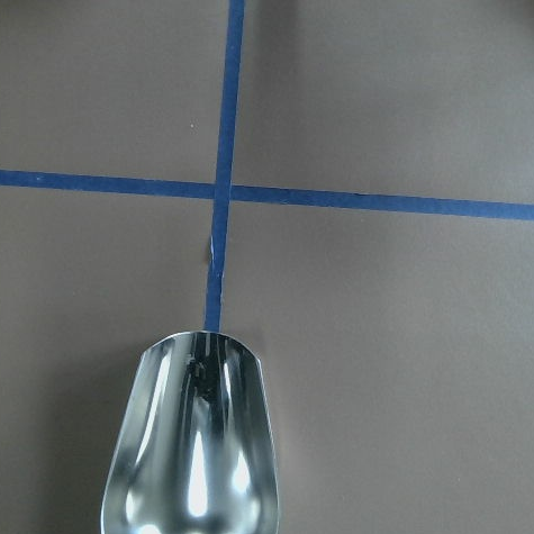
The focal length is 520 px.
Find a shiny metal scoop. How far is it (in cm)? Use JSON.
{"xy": [191, 477], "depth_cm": 30.3}
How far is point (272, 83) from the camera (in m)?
0.338
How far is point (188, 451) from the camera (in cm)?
30.4
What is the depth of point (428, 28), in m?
0.339
